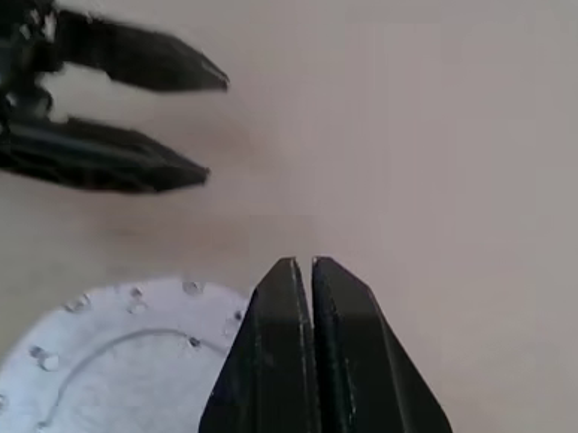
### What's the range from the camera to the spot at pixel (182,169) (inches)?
The depth is 7.0in.

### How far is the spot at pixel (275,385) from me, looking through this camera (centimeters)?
Estimated at 6.8cm.

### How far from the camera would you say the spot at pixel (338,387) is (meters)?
Its depth is about 0.072m.

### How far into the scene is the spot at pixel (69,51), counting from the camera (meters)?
I'd estimate 0.212m.

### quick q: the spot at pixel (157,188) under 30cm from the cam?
yes

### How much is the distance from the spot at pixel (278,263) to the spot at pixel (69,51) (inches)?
Looks like 6.2in.

